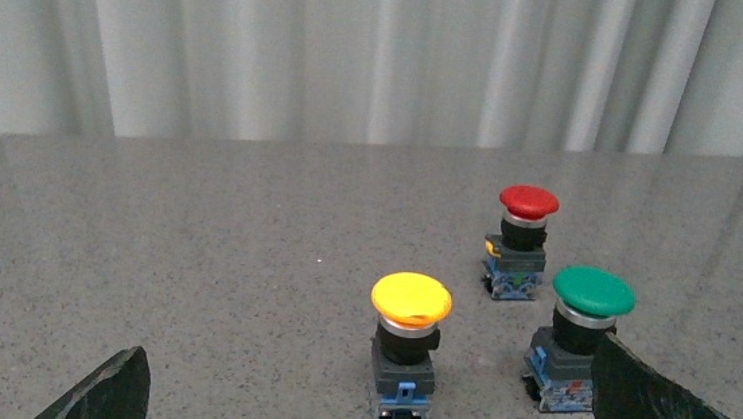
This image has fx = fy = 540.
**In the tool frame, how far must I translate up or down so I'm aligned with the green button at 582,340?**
down: 10.4 cm

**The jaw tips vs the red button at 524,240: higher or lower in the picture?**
lower

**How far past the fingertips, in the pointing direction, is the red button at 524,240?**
23.7 cm

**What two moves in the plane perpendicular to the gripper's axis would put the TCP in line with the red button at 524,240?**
right: 13.5 cm, down: 10.8 cm

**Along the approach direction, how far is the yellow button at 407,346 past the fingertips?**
12.1 cm

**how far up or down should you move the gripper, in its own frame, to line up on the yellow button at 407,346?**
down: 10.0 cm

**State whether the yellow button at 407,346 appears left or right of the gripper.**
right

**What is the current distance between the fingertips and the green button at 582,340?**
20.9 cm

